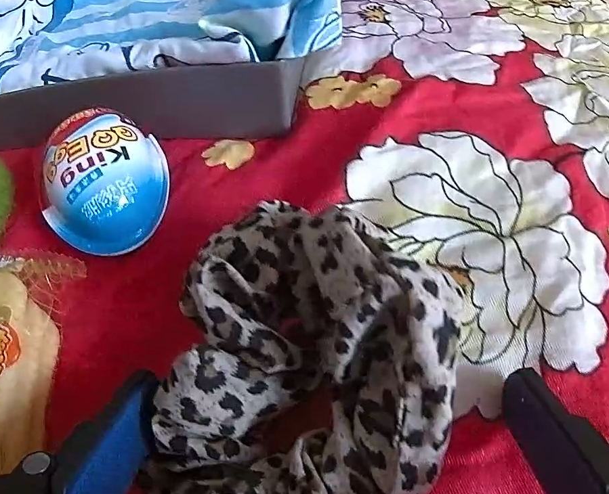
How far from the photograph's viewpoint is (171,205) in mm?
155

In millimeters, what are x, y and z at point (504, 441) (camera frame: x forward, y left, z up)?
(96, -54, -54)

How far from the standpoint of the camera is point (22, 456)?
8.7 cm

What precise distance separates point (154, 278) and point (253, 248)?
50 mm

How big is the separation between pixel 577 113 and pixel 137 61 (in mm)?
206

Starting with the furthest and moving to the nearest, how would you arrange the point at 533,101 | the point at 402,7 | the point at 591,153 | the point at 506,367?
1. the point at 402,7
2. the point at 533,101
3. the point at 591,153
4. the point at 506,367

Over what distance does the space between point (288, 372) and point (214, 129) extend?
0.386 ft

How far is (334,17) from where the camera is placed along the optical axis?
140 mm

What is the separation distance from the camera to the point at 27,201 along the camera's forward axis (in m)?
0.16

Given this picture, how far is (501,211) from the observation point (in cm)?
13.8

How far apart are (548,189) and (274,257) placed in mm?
112

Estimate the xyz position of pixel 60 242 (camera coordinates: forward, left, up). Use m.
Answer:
(0.148, 0.099, 0.002)

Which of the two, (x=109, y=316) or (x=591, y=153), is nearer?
(x=109, y=316)

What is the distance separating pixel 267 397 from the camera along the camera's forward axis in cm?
9.7

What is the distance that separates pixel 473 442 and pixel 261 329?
0.214ft

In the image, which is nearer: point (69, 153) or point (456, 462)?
point (456, 462)

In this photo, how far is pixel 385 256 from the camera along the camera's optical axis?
91mm

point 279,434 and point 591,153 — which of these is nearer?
point 279,434

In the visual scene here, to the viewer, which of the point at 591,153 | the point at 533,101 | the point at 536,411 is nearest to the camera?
the point at 536,411

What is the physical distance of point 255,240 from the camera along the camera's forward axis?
0.346 feet

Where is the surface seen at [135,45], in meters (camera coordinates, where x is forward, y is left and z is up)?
(0.153, 0.074, 0.086)

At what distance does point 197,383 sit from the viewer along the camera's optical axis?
0.303 feet

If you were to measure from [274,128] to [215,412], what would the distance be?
4.73 inches
